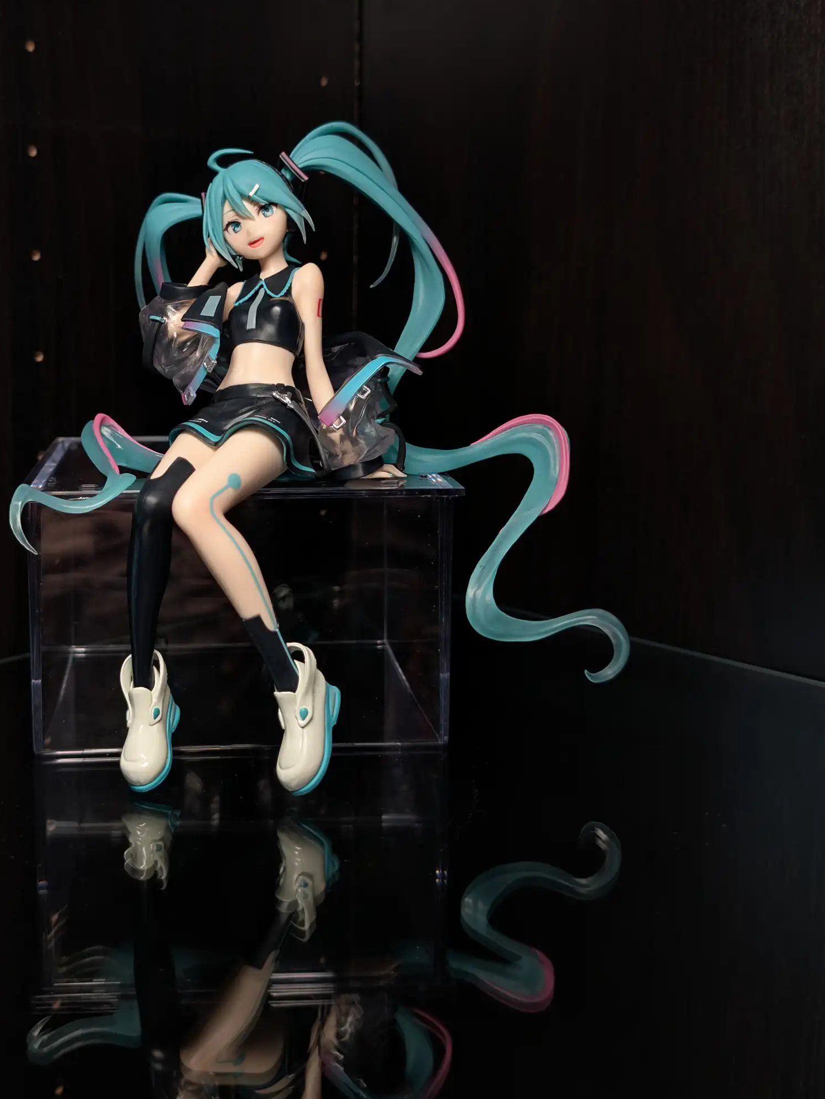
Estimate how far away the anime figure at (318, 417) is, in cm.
31.5
